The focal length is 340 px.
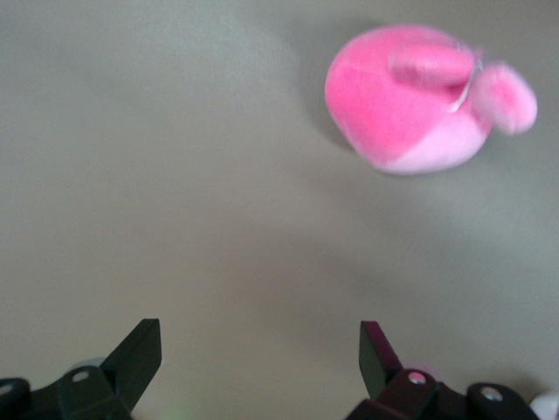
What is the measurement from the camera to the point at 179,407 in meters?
0.604

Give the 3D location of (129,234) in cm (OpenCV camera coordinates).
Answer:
(-23.2, 3.1, 51.4)

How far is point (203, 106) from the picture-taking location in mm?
453

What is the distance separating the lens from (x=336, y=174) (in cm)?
46.8

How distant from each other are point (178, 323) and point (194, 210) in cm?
19.7

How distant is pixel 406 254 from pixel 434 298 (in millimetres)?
89

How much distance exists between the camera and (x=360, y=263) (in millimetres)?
503

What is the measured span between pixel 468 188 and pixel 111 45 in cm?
51.8

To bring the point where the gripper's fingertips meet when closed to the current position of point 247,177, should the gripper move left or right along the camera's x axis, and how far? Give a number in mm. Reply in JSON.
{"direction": "left", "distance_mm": 38}

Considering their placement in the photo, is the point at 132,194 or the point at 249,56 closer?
the point at 249,56

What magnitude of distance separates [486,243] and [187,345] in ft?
1.618

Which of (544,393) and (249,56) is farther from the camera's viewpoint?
(544,393)

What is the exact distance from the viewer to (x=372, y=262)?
0.502m

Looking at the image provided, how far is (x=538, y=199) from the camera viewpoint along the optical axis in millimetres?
466

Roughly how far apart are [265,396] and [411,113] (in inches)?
20.27

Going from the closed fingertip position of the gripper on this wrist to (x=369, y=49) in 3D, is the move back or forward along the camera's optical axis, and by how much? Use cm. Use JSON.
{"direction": "forward", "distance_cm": 14.8}

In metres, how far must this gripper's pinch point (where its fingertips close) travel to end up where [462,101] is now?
0.264

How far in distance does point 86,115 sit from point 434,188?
19.46 inches

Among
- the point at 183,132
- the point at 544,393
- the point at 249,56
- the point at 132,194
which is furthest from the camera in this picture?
the point at 544,393

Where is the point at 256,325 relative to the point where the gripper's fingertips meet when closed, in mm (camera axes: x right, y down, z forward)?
(-31, 118, 380)

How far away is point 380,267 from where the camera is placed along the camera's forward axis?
504 millimetres

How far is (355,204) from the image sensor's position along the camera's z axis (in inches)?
18.81

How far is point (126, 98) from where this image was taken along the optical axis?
17.99 inches

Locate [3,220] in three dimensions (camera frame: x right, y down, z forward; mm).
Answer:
(-436, 10, 524)

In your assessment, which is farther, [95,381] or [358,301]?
[358,301]

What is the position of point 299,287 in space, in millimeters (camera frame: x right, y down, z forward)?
(26, 113, 520)

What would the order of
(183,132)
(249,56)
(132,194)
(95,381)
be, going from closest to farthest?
(95,381) < (249,56) < (183,132) < (132,194)
